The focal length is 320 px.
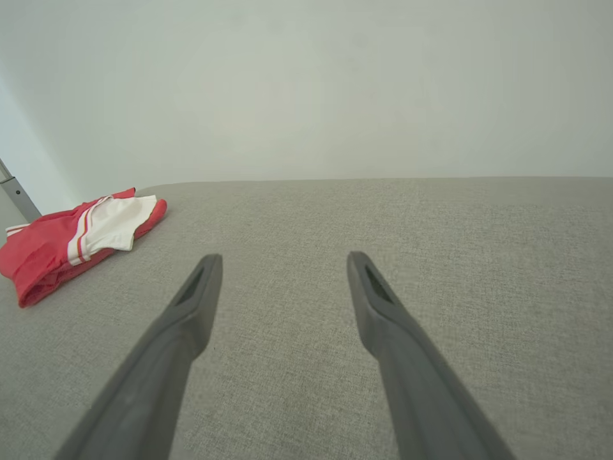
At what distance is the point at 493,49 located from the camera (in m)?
0.435

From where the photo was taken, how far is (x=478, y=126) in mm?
486

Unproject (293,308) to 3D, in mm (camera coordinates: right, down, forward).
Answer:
(-10, 58, 228)

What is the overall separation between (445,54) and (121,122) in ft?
2.414

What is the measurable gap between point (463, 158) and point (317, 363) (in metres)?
0.452

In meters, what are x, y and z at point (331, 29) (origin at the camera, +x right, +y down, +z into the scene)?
(0.038, -0.309, 0.500)

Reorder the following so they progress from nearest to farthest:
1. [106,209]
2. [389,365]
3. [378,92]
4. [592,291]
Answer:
[389,365] < [592,291] < [106,209] < [378,92]

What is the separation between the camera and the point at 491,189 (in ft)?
1.079

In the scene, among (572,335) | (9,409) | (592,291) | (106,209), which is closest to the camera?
(572,335)

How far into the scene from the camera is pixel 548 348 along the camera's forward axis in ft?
0.544

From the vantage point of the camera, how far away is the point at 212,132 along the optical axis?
0.683 metres

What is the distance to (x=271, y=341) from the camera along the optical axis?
0.686 ft

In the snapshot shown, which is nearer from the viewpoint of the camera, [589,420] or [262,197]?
[589,420]

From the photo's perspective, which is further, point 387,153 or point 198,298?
point 387,153

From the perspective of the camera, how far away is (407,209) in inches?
12.54

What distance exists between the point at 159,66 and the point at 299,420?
727mm

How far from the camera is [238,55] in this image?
0.578 metres

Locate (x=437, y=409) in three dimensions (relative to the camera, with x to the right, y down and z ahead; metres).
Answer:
(0.026, 0.036, 0.061)

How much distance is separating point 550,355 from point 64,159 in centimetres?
123.4

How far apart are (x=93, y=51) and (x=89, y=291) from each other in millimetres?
657

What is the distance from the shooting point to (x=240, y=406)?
0.177 m

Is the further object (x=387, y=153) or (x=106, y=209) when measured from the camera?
(x=387, y=153)

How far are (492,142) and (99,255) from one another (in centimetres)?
56.1
